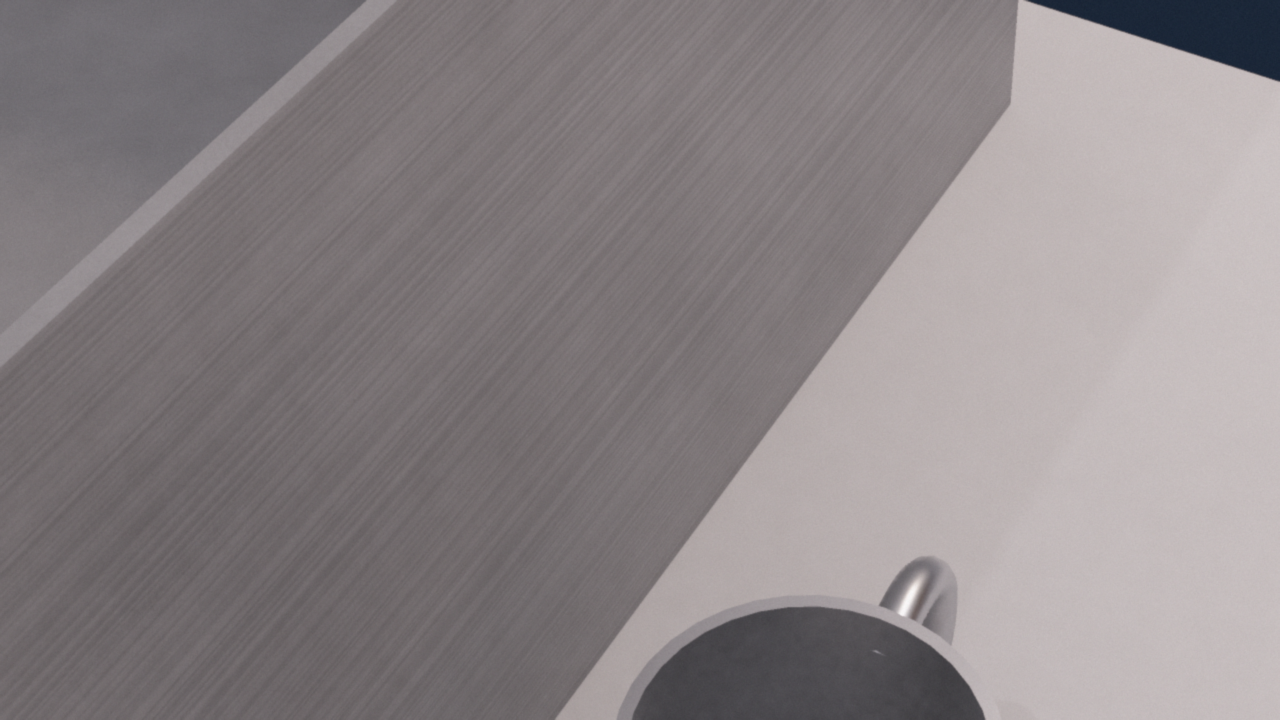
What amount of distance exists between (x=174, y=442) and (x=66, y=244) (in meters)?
0.32

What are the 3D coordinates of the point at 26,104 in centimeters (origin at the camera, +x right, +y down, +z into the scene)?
(-19.7, -8.2, 71.1)

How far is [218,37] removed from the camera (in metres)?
0.73

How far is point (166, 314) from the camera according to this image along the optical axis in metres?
0.34

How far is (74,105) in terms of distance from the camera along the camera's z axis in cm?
70.9

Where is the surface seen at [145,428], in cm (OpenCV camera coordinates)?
(-7.8, 1.1, 34.8)

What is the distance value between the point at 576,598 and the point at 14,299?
0.729 ft

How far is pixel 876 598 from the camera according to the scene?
553 millimetres

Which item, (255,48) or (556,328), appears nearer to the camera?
(556,328)

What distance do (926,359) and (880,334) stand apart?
0.02 m

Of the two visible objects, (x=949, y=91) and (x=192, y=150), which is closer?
(x=949, y=91)

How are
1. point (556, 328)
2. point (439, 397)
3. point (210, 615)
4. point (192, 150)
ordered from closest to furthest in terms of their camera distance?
point (210, 615) → point (439, 397) → point (556, 328) → point (192, 150)

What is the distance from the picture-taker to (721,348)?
1.792 feet

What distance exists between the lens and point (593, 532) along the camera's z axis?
0.52 meters

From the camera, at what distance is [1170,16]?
0.85 metres

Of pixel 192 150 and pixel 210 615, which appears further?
pixel 192 150

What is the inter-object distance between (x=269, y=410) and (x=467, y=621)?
0.11 metres

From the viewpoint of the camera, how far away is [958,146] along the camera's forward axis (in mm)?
656

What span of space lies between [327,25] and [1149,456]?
0.31 m

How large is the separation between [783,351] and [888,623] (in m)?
0.15

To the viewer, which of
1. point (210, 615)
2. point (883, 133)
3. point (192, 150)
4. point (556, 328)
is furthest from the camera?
point (192, 150)

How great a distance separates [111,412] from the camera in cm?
33.9

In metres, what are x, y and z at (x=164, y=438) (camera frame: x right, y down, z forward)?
(-0.076, 0.013, 0.353)
